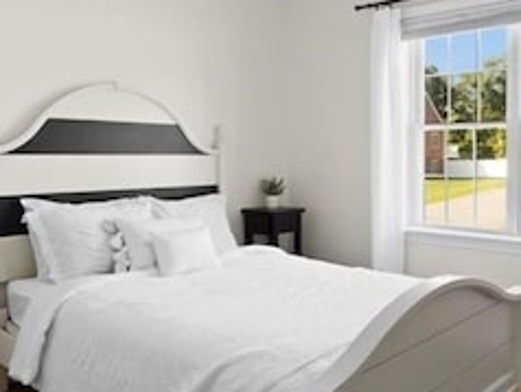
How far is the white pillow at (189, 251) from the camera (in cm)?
303.5
